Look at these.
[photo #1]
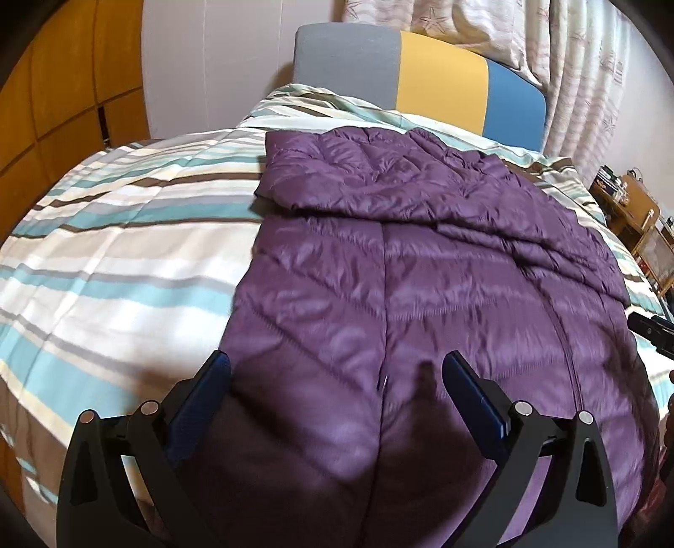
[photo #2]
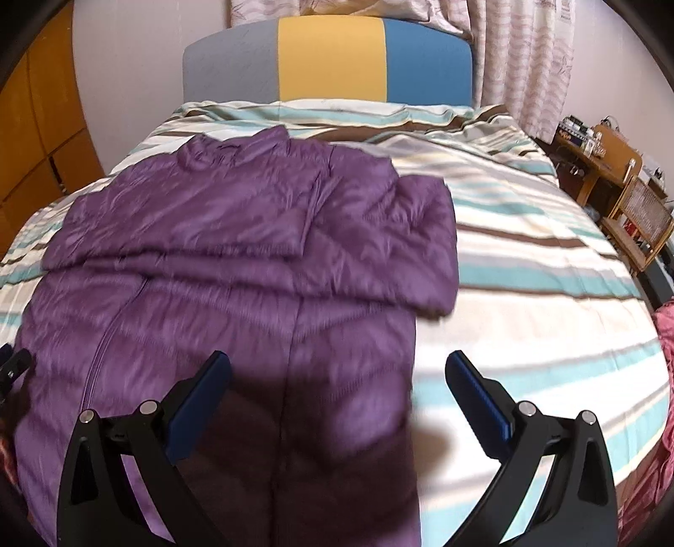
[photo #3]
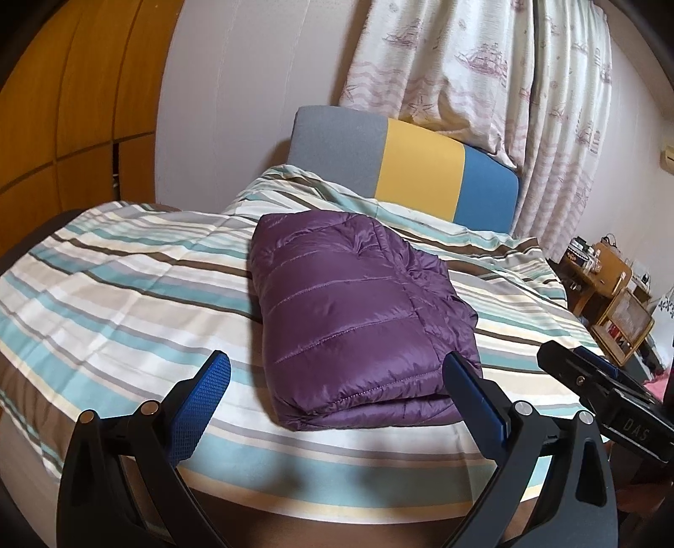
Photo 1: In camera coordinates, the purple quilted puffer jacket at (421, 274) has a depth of 6 inches.
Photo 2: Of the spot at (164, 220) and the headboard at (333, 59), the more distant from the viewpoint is the headboard at (333, 59).
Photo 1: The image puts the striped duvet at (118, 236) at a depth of 8 inches.
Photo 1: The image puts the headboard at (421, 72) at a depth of 27 inches.
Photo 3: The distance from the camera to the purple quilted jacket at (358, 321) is 9 inches.
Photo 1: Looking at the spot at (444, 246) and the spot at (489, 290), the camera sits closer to the spot at (489, 290).
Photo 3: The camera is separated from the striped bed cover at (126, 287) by 12 inches.
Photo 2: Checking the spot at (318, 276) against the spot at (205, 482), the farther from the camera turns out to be the spot at (318, 276).
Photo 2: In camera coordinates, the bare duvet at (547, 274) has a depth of 8 inches.
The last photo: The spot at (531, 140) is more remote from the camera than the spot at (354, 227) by 21 inches.
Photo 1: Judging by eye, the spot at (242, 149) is 12 inches from the camera.
